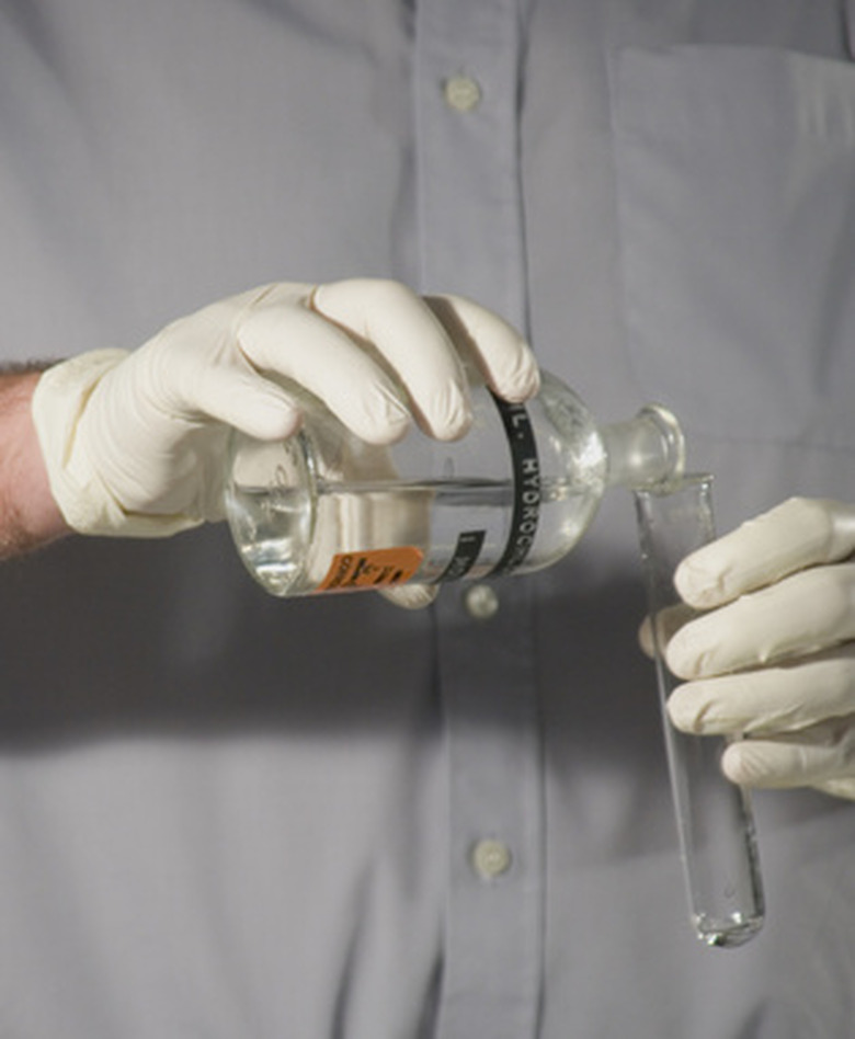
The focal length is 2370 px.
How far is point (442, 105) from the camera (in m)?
0.906
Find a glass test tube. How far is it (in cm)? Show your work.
Position in the image: (697, 754)
Opposite edges: (664, 488), (730, 945)
Span in the image = √((730 − 664)² + (945 − 488)²) = 462 px
Real span ≈ 15.0 cm
Distance = focal length × real span ÷ span in the image = 2370 × 15.0 ÷ 462 = 76.9 cm
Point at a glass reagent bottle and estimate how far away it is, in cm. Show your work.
Position in the image: (436, 494)
Opposite edges: (232, 527), (683, 452)
Span in the image = √((683 − 232)² + (527 − 452)²) = 457 px
Real span ≈ 14.1 cm
Distance = focal length × real span ÷ span in the image = 2370 × 14.1 ÷ 457 = 73.1 cm
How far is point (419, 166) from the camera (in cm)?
90.3
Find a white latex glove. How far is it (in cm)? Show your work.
Position in the image: (257, 389)
Opposite edges: (46, 455), (511, 328)
Span in the image = √((511 − 46)² + (455 − 328)²) = 482 px
Real span ≈ 15.2 cm
Distance = focal length × real span ÷ span in the image = 2370 × 15.2 ÷ 482 = 74.7 cm
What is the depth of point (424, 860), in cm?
89.1
